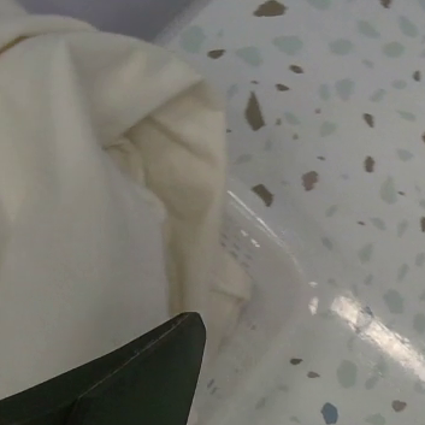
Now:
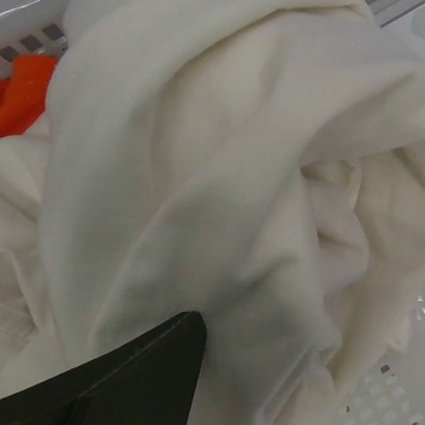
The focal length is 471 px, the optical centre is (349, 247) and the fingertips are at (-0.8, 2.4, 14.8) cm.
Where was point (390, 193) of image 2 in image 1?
[167, 165]
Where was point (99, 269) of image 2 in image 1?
out of view
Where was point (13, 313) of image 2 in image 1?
out of view
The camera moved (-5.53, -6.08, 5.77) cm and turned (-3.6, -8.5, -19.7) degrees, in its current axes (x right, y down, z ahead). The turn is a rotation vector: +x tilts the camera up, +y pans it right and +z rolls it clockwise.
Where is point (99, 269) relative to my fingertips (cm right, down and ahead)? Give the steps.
Same point in image 1: out of view, so can't triangulate
Depth by eye ≈ 12.9 cm
Right of the camera = (x - centre x) * depth / focal length = (99 - 349) * 12.9 / 471 = -6.8 cm
Down from the camera = (y - centre y) * depth / focal length = (269 - 247) * 12.9 / 471 = 0.6 cm
Offset = (right, down, depth) - fingertips = (-6.8, 0.6, 12.9) - (-0.8, 2.4, 14.8) = (-6.0, -1.8, -1.9) cm
Is that point where the fingertips would close? no
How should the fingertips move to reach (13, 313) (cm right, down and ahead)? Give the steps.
Same point in image 1: out of view, so can't triangulate
Depth by eye ≈ 16.4 cm
Right of the camera ≈ -11.9 cm
Down from the camera ≈ 2.4 cm
Offset = (right, down, depth) - fingertips = (-11.9, 2.4, 16.4) - (-0.8, 2.4, 14.8) = (-11.1, 0.0, 1.6) cm
Is that point where the fingertips would close? no
